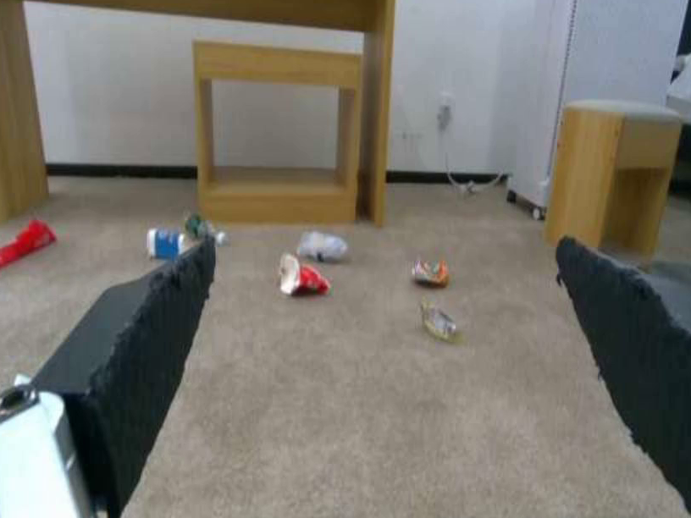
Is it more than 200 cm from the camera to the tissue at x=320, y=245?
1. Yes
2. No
2

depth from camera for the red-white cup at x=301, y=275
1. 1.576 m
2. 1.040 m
2

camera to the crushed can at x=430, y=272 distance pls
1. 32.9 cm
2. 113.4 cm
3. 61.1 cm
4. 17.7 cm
2

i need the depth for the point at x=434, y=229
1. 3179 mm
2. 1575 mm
2

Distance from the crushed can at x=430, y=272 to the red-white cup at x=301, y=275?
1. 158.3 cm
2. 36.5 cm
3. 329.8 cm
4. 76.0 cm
2

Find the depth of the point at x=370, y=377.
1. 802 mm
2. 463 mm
1

